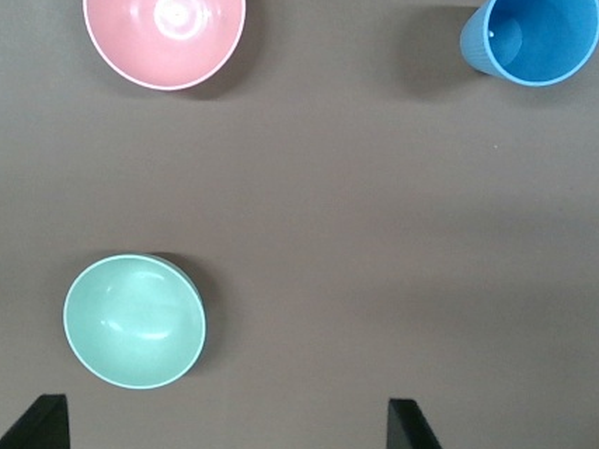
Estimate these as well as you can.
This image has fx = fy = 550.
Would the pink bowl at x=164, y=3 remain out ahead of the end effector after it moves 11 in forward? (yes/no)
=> yes
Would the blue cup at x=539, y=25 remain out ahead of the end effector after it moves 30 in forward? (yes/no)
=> no
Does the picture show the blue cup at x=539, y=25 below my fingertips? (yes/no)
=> No.
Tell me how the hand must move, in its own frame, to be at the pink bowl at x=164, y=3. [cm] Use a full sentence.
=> The fingertips will meet the pink bowl at x=164, y=3 after a gripper-frame move of 7.9 cm left, 20.8 cm up and 34.8 cm forward.
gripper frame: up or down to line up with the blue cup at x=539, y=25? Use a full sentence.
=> In the end effector's frame, pointing straight at the blue cup at x=539, y=25 requires the gripper to move up.
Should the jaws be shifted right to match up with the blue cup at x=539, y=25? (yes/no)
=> yes
